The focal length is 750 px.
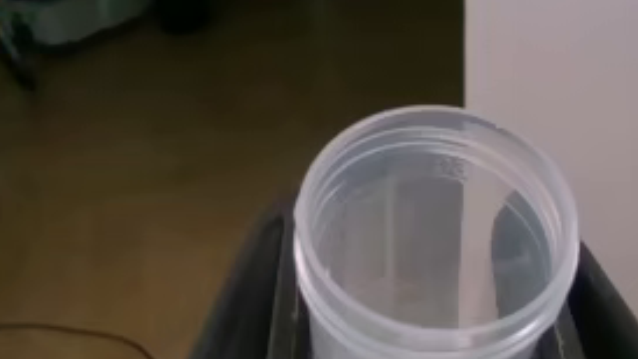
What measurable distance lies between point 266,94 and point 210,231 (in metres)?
0.650

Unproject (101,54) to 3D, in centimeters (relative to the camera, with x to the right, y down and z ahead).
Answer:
(-77.4, -43.8, 274.1)

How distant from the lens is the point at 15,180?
2141mm

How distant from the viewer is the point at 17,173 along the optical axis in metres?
2.163

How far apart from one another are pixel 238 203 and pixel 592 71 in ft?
3.771

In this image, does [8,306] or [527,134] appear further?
[8,306]

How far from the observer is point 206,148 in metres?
2.131

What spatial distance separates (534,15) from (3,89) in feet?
7.184

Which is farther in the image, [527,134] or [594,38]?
[527,134]

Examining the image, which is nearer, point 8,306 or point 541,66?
point 541,66

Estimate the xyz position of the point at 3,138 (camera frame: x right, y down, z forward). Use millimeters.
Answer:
(-968, -121, 2341)

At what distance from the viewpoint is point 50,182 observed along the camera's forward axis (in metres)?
2.104

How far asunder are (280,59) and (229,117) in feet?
1.187

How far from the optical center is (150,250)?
1.797 metres

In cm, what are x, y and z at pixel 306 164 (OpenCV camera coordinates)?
(-3.3, -3.7, 200.4)

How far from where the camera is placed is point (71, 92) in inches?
99.66

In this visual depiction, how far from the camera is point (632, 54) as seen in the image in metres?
0.878

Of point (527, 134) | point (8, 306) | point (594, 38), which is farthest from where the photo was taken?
point (8, 306)

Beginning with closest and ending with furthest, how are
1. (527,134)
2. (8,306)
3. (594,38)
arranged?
(594,38) < (527,134) < (8,306)

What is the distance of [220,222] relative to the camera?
1.849 metres

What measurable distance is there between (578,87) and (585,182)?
14.2 centimetres

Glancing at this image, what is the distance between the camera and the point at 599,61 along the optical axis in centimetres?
89.3

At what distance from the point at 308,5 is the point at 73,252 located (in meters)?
1.397
